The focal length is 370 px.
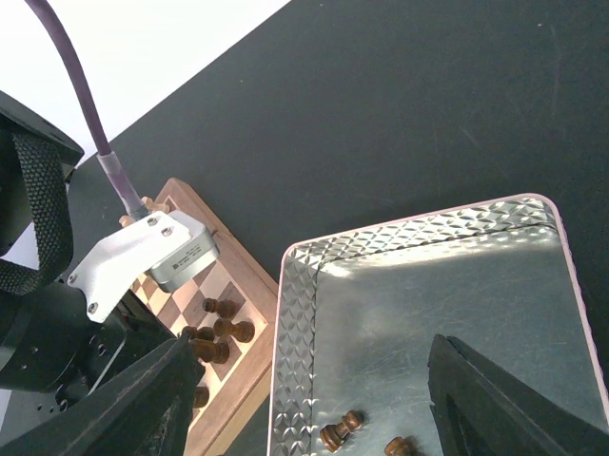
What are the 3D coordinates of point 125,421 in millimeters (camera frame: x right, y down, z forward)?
(-29, 32, 62)

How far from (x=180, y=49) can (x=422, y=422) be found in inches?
24.44

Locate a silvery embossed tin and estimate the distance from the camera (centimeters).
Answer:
(419, 285), 25.1 centimeters

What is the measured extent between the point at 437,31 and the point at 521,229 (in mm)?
200

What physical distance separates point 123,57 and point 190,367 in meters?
0.659

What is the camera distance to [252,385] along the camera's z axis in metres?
0.278

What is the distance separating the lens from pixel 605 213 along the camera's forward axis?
0.668 ft

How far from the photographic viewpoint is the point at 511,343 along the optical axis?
20.7 cm

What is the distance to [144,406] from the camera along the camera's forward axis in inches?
2.70

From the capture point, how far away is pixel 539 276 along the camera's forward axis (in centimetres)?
21.0

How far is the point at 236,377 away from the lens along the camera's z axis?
0.947 feet

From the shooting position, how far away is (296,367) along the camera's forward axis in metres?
0.250

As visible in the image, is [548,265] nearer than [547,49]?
Yes

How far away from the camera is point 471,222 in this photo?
232 millimetres

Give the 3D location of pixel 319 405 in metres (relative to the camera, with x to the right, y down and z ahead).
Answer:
(0.013, 0.123, 0.258)

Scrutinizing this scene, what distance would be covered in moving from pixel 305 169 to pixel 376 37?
0.150 meters

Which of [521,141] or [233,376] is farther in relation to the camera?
[233,376]

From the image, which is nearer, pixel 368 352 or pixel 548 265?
pixel 548 265
